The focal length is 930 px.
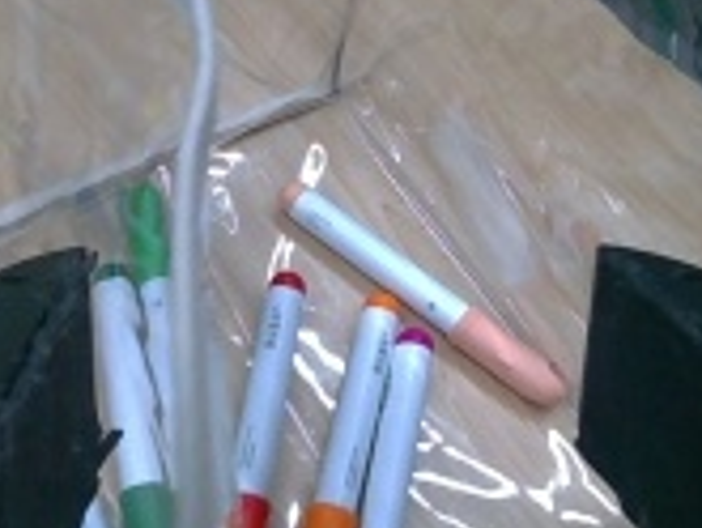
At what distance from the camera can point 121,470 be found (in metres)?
0.302

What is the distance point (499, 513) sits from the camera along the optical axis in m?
0.333

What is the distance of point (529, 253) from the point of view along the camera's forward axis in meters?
0.398

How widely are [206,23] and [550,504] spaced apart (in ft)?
0.788

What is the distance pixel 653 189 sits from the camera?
0.430 metres

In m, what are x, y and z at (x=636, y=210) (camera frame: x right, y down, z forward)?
(0.124, -0.024, 0.422)

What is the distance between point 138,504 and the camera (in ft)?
0.965

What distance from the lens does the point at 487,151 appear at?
42.3 centimetres

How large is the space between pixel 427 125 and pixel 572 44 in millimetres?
100

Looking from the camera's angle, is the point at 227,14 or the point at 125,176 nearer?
the point at 125,176

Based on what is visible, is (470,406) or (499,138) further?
(499,138)

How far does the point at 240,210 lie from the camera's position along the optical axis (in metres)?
0.381

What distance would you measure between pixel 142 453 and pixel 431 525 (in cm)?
10.3

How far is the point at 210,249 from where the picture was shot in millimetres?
375

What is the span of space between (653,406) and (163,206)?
0.292 m

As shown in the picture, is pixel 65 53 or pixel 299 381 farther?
pixel 65 53

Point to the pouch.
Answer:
(40, 10)

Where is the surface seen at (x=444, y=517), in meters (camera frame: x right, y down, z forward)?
(0.032, 0.088, 0.328)
